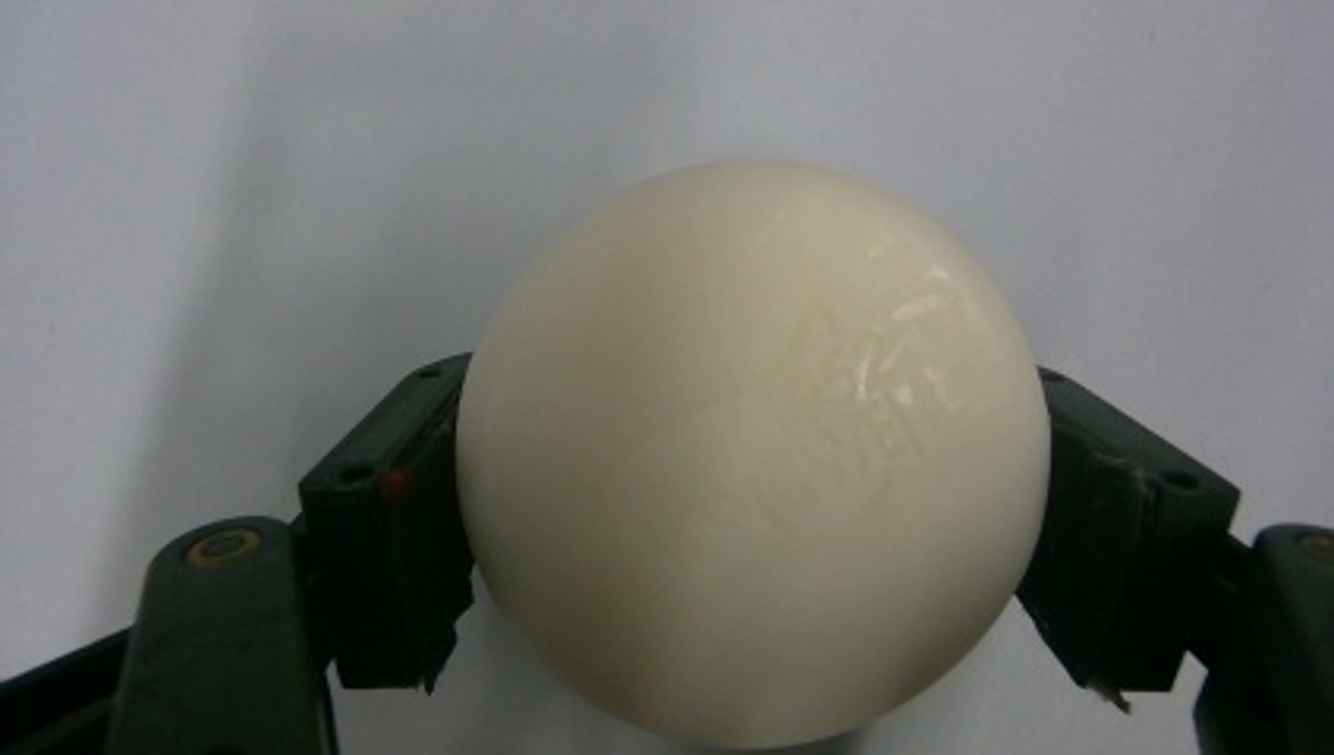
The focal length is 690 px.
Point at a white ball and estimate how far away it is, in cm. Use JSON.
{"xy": [753, 416], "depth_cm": 6.5}
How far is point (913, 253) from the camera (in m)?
0.07
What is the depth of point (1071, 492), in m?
0.07
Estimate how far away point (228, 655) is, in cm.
5.2
